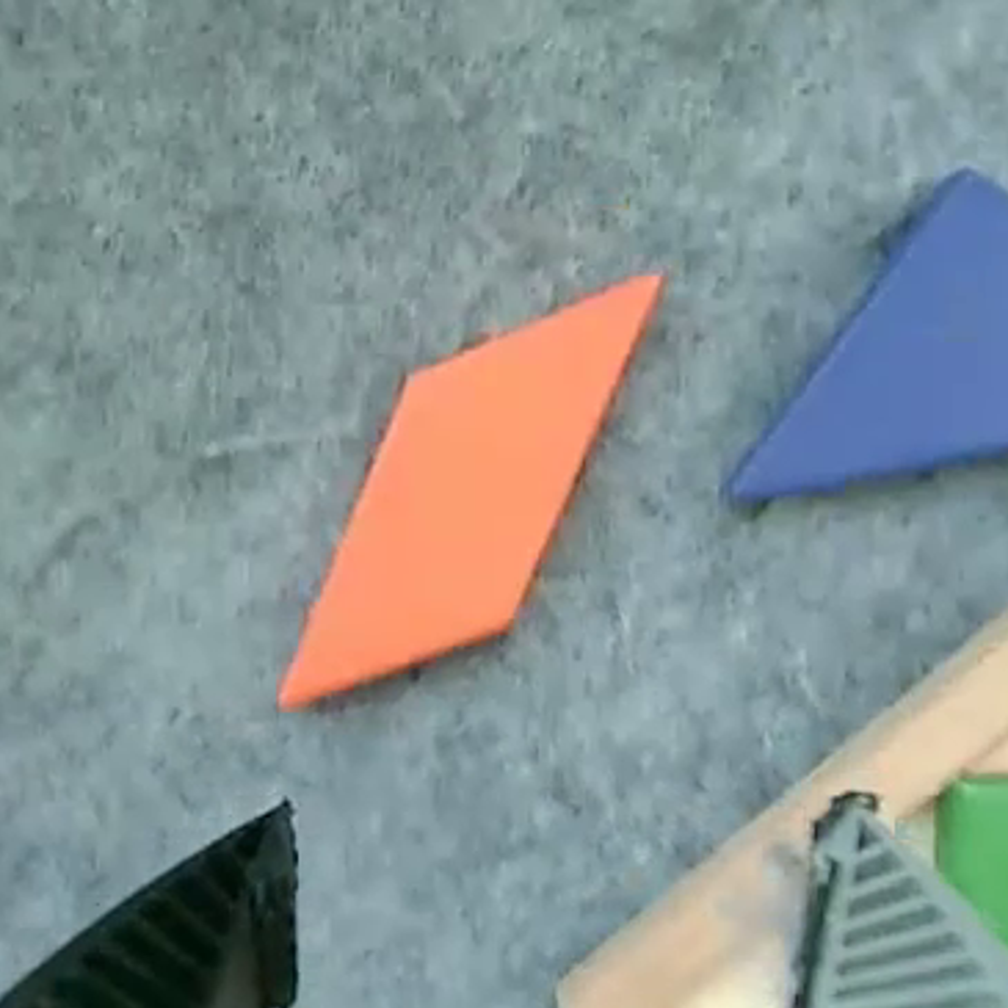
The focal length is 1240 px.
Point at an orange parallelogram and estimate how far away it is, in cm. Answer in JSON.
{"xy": [479, 487], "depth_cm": 16.2}
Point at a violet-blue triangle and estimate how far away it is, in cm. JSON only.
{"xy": [995, 343], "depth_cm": 15.1}
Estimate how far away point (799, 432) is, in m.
0.156
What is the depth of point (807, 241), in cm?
16.0
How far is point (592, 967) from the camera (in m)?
0.177
